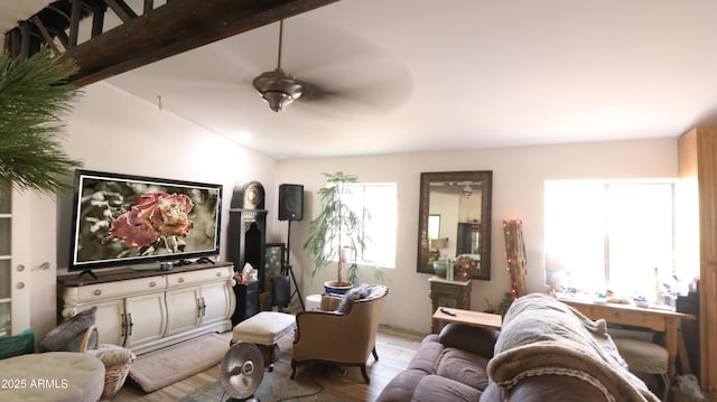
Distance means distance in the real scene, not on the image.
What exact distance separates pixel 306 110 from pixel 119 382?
279 cm

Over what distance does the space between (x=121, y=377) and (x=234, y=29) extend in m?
2.85

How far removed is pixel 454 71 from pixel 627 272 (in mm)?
2866

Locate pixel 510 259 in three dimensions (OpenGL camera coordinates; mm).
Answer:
(1614, -619, -3510)

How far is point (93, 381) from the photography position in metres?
1.85

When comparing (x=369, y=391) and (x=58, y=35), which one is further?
(x=369, y=391)

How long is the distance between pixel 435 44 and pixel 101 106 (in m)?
3.34

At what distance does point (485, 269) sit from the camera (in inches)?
148

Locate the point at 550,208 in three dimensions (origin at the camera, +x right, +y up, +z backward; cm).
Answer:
(217, -9, -372)

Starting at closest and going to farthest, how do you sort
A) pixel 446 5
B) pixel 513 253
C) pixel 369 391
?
pixel 446 5
pixel 369 391
pixel 513 253

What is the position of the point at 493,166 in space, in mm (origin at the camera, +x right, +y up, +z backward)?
(1575, 405, -3852)

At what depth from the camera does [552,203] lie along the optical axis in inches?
146

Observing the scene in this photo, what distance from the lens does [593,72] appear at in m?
2.21

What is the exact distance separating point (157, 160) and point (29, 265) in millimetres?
1547

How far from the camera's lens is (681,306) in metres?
2.77

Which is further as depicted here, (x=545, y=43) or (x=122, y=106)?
(x=122, y=106)

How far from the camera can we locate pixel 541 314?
5.91 ft

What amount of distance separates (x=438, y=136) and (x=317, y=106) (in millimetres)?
1406

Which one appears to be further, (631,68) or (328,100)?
(328,100)

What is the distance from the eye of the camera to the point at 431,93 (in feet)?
9.02

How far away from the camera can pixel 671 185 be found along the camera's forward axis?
328cm

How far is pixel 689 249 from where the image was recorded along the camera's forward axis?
2.87m

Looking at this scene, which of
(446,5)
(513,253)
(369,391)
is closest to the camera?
(446,5)
